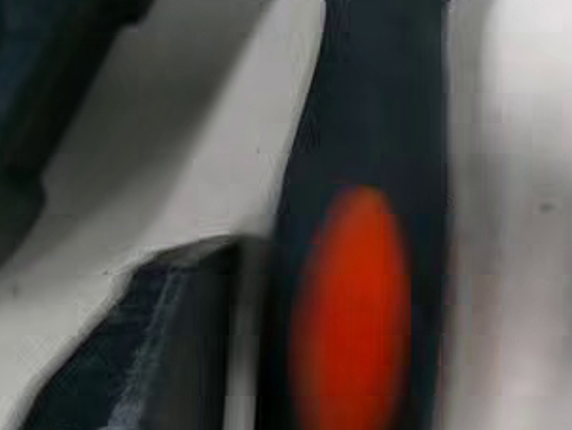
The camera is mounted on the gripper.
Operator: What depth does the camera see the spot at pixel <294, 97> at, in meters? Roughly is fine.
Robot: Its depth is about 0.11m.
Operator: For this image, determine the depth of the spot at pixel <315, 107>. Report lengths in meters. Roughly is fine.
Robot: Roughly 0.10m.
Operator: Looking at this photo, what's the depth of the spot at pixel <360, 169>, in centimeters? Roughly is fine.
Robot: 10cm or so.
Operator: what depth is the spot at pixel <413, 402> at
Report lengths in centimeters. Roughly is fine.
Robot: About 10cm.
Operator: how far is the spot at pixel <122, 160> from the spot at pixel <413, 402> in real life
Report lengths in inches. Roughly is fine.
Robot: Estimated: 2in.
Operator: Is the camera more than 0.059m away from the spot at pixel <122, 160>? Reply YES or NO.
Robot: YES.
